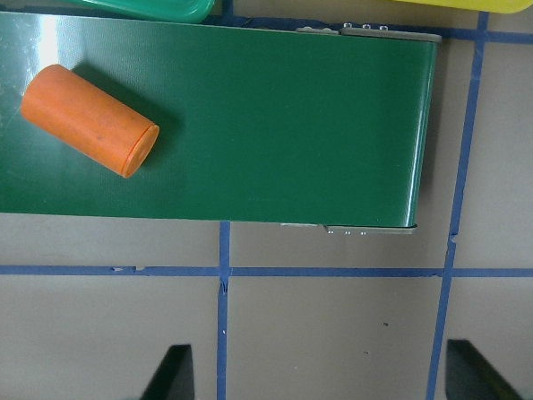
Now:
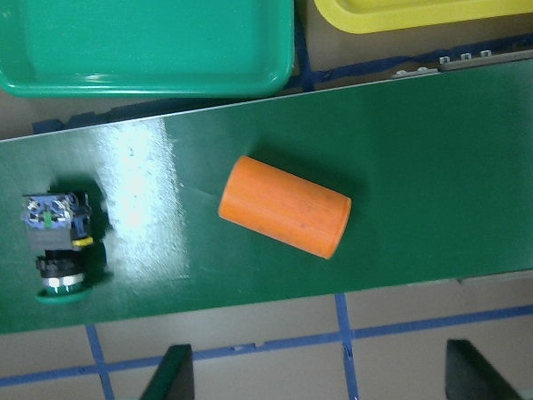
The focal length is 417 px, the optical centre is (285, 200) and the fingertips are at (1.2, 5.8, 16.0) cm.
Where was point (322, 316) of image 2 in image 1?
[204, 249]
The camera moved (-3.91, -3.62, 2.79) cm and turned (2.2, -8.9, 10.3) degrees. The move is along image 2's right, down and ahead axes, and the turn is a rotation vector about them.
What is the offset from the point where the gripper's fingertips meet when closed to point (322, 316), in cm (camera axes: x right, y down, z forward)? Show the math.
Match in image 1: (204, 249)
Lens distortion: small
With the camera's turn undone = (204, 249) rotated by (-2.2, 8.9, -10.3) degrees = (280, 272)
Shift in y = 272 − 316 = -44 px
Pixels from centre = 272 − 200 = 72 px
Depth = (focal length × move down − pixels from centre × move ahead) / shift = (417 × (-3.62) − 72 × 2.79) / (-44) = (-1509.54 − 200.88) / (-44) = -1710.42 / (-44) = 38.9 cm
Right of the camera = (x − centre x) × depth / focal length = (322 − 285) × 38.9 / 417 = 3.5 cm
Down from the camera = (y − centre y) × depth / focal length = (316 − 200) × 38.9 / 417 = 10.8 cm
Offset = (right, down, depth) − fingertips = (3.5, 10.8, 38.9) − (1.2, 5.8, 16.0) = (2.3, 5.0, 22.9) cm
Between the fingers? no
